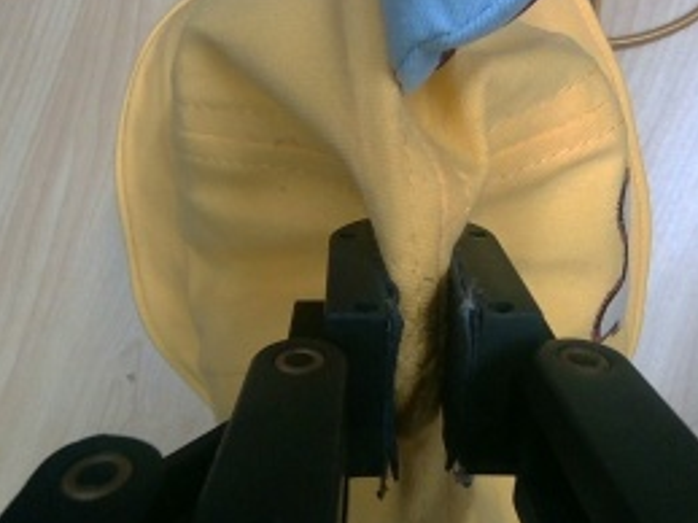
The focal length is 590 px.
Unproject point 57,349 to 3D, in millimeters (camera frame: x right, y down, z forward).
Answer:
(-168, 51, 339)

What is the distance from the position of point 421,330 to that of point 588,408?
0.105ft

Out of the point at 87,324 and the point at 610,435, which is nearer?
the point at 610,435

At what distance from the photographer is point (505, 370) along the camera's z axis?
0.266 feet

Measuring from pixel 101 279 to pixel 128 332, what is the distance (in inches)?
1.35

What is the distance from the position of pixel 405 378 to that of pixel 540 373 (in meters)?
0.025

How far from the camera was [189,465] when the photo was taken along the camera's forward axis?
0.223ft

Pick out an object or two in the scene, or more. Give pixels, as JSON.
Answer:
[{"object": "yellow hat", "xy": [322, 181]}]

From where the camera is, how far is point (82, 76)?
12.96 inches

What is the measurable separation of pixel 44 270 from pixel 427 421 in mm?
308

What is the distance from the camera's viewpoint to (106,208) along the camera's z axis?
33.1 centimetres

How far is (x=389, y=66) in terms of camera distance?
3.61 inches

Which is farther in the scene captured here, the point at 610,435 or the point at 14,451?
the point at 14,451

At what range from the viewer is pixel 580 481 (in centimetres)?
6.0

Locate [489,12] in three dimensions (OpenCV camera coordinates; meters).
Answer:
(0.020, -0.036, 0.083)

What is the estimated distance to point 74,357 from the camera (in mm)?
338

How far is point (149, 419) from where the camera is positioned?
333 mm

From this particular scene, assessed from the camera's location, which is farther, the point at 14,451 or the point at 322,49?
the point at 14,451
